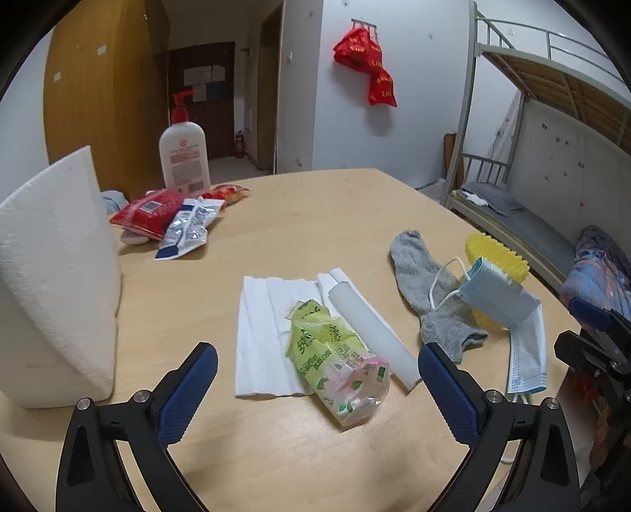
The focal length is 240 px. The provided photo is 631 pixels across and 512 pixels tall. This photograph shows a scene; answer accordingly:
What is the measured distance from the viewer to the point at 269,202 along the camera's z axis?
38.4cm

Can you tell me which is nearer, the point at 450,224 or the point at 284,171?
the point at 450,224

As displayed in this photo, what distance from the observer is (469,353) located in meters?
0.181

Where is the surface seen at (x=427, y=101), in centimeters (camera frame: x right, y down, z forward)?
(93.5, -147.1, 151.8)

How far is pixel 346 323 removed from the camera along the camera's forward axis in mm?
193

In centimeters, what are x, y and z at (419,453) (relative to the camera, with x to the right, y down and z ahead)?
(6.8, 12.0, 11.8)

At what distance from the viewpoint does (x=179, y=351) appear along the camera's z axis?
17.0 centimetres

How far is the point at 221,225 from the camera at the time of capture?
0.324 meters

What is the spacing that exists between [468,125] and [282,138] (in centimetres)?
187.1

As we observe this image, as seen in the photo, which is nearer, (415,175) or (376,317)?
(376,317)

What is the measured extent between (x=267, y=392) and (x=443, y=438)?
13.0 centimetres

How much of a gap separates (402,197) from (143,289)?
0.459 metres

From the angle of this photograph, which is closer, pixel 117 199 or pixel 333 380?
pixel 333 380

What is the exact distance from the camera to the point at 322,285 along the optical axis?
0.226m

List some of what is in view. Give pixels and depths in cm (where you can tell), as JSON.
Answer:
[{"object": "blue face mask", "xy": [503, 303], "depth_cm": 17.7}, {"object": "white foam box", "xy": [55, 284]}, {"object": "white roll", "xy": [373, 335], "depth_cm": 18.4}, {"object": "wooden table", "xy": [316, 205], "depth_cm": 38.4}, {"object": "green tissue pack", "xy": [335, 360], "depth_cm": 13.9}, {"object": "grey sock", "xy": [425, 286], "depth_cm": 23.9}]

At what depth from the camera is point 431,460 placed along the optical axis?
11.3 cm

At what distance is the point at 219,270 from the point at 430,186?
2253 mm

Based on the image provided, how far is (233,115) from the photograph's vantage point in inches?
122.39
